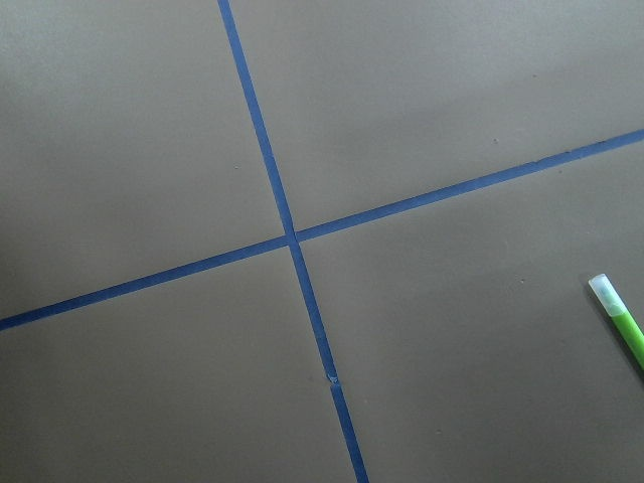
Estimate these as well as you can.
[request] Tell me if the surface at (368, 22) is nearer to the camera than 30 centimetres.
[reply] Nope.
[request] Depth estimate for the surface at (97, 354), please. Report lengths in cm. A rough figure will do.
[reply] 43 centimetres.
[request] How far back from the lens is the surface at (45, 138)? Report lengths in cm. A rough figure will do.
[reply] 44 centimetres.
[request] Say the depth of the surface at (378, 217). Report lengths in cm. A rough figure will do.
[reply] 43 centimetres.
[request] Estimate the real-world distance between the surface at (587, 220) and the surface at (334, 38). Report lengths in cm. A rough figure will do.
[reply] 29 centimetres.
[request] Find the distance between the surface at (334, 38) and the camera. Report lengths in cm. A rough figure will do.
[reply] 44 centimetres.
